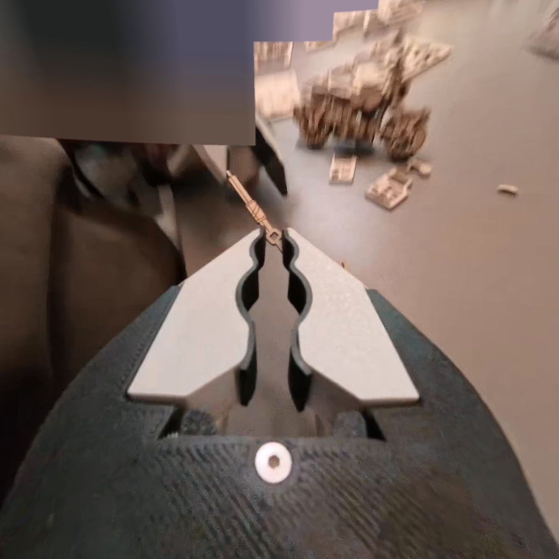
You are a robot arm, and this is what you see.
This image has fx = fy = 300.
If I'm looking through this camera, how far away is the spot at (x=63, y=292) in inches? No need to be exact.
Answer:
~7 inches
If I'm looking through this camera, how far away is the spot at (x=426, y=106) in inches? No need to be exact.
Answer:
~12 inches
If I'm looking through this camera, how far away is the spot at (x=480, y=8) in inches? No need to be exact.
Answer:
~15 inches
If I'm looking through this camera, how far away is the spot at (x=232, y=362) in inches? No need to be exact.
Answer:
~3 inches
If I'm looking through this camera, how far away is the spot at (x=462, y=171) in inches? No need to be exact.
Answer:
~10 inches
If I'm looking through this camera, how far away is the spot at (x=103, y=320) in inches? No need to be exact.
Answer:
~8 inches
